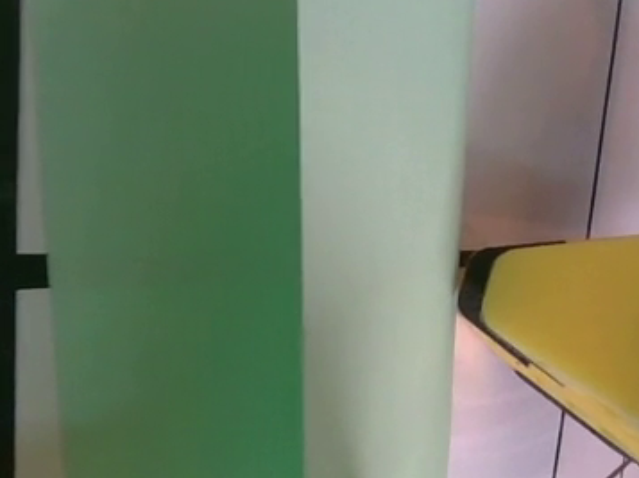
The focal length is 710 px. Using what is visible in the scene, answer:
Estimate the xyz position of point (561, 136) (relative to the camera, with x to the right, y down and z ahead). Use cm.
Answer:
(6.9, -2.9, 20.5)

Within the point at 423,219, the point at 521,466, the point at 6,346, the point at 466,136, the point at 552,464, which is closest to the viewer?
the point at 6,346

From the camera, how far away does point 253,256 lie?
10.9 cm

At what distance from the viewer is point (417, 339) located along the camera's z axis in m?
0.126

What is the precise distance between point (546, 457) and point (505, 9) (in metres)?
0.144

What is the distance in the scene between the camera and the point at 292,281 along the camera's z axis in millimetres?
116

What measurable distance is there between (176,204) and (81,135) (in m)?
0.016

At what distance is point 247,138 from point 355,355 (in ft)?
0.115

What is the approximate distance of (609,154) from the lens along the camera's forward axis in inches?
9.50

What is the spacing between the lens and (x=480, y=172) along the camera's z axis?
0.548ft

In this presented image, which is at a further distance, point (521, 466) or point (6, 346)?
point (521, 466)

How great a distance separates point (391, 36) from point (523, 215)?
0.311ft

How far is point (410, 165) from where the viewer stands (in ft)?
0.388

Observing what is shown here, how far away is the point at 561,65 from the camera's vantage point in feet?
0.650

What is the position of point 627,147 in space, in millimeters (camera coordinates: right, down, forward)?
(111, -33, 257)

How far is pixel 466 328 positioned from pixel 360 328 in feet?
0.247

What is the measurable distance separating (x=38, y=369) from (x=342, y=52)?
5.5 centimetres

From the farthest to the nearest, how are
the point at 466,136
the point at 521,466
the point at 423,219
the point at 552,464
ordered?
the point at 552,464 → the point at 521,466 → the point at 466,136 → the point at 423,219

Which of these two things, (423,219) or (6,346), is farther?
(423,219)

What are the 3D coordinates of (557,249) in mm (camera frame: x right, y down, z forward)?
(43, 2, 127)

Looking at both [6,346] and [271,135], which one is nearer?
[6,346]

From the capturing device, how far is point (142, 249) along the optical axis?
0.093m

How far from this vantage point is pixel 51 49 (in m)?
0.081
